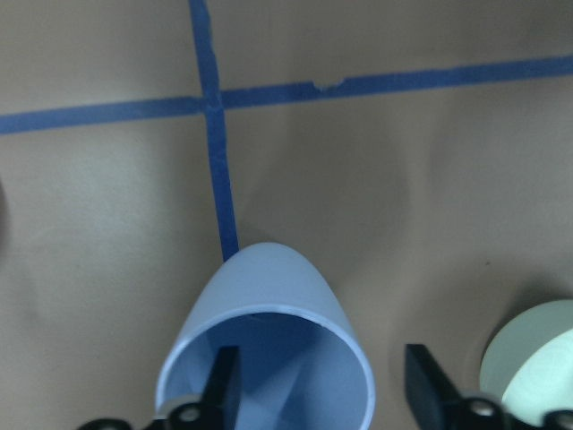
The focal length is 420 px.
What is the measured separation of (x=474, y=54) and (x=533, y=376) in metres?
0.205

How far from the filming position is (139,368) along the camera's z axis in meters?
0.261

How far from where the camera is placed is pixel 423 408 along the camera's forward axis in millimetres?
132

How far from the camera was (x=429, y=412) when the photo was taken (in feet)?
0.408

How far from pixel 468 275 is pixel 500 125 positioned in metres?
0.089

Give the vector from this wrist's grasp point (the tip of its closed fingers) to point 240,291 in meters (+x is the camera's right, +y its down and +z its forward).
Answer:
(-0.032, -0.028, 0.004)

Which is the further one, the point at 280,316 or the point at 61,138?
the point at 280,316

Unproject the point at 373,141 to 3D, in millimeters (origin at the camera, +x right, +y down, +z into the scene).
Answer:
(46, -41, 227)

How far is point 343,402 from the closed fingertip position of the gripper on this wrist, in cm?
2.7

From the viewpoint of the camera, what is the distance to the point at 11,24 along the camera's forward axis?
205 millimetres

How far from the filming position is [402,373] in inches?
10.54

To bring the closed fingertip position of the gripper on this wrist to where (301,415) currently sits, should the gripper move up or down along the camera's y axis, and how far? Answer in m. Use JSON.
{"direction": "down", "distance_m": 0.031}

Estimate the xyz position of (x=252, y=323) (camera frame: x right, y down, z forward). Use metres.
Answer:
(-0.021, 0.064, 0.247)

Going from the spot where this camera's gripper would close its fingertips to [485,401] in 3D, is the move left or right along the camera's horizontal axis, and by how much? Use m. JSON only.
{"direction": "right", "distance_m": 0.039}

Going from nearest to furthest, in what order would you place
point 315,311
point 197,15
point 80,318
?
1. point 315,311
2. point 197,15
3. point 80,318

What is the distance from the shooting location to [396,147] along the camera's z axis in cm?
22.8

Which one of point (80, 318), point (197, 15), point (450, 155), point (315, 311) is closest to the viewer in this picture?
point (315, 311)

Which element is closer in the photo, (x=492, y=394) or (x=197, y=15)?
(x=197, y=15)

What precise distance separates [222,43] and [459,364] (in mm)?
239

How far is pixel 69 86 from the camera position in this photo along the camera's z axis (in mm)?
215

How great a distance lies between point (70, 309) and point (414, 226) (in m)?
0.210

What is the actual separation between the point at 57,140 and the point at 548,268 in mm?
291

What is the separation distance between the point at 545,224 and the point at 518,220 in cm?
1.7

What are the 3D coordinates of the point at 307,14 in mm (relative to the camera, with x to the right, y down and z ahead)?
(9, -101, 208)

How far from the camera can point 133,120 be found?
0.722 feet

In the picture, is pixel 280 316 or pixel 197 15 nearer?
pixel 197 15

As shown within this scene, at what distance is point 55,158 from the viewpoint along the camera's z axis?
22.4 centimetres
